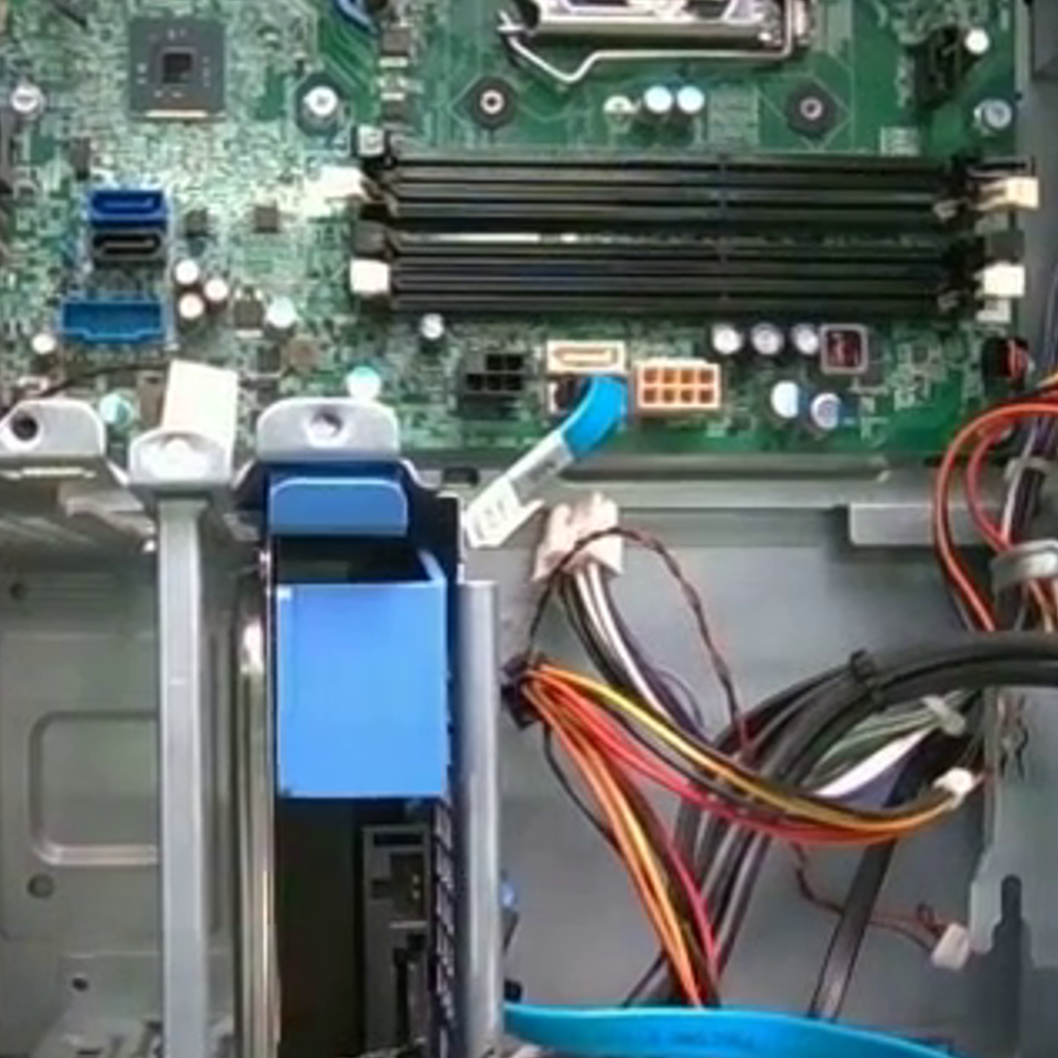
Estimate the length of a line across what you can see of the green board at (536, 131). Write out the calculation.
Actual size ≈ 22.8 cm
Endpoints: (18, 131), (996, 131)
Size in the image = 996 - 18 = 978 px
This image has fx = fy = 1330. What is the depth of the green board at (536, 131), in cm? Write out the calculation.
Distance from the camera = focal length · actual size / size in the image = 1330 · 22.8 / 978 = 31.0 cm
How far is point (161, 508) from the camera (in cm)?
16.5
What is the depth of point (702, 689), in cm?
31.8
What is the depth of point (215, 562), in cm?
16.9
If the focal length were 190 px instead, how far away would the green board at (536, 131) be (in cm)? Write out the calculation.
Distance from the camera = focal length · actual size / size in the image = 190 · 22.8 / 978 = 4.4 cm
